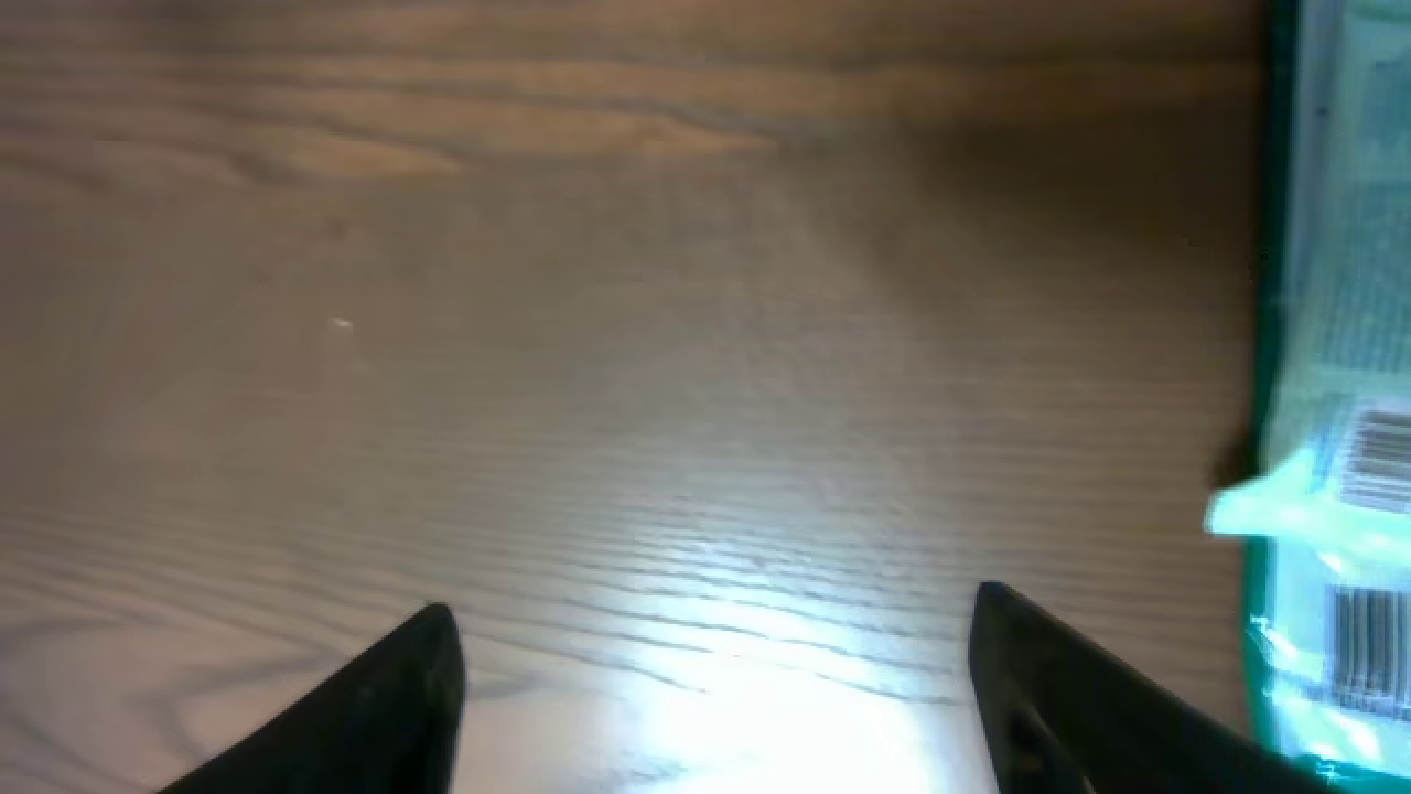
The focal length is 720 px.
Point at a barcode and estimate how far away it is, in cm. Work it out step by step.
Position in the image: (1374, 486)
Endpoints: (1373, 507), (1385, 411)
Apparent size = sqrt((1385 - 1373)^2 + (507 - 411)^2) = 97 px
Real size ≈ 2.1 cm
Distance from the camera = focal length * real size / apparent size = 720 * 2.1 / 97 = 15.6 cm
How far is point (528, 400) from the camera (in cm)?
24.3
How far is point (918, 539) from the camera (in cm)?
21.1
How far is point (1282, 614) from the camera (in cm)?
17.9
